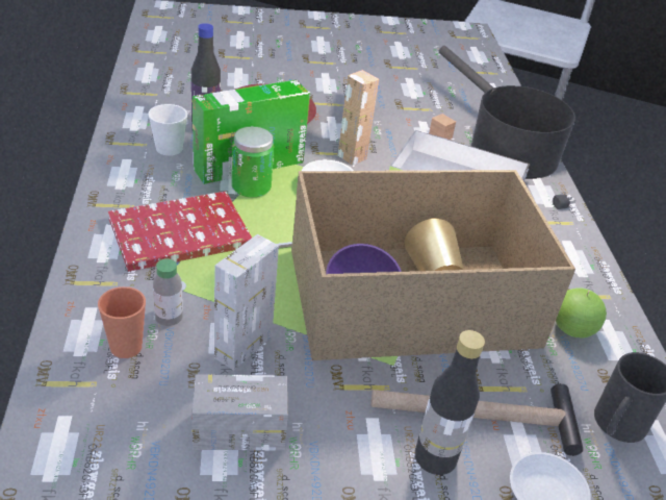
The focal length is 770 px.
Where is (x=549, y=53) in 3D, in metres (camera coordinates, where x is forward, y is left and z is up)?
(2.714, -0.762, 0.688)

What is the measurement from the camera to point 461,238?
55.48 inches

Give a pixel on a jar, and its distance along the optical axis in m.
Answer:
[252, 161], 1.423 m

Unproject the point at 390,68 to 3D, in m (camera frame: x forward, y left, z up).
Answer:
(1.975, -0.148, 0.464)

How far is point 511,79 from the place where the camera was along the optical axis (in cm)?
199.5

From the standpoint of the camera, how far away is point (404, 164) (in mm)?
1626

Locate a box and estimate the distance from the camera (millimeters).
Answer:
[245,300], 1077 millimeters

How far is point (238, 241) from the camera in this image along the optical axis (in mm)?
1350

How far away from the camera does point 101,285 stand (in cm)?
125.5

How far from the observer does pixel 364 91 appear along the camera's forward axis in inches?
59.06

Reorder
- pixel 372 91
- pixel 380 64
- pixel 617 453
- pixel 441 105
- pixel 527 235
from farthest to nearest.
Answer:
pixel 380 64 > pixel 441 105 > pixel 372 91 > pixel 527 235 > pixel 617 453

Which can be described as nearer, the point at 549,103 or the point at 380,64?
the point at 549,103

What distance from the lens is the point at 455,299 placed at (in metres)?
1.140

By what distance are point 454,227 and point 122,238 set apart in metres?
0.583

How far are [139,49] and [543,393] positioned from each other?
1300 millimetres

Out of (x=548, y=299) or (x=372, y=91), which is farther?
(x=372, y=91)

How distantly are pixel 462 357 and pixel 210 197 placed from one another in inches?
26.86

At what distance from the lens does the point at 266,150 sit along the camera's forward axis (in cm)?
142.9

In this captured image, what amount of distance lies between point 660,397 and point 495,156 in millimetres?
685
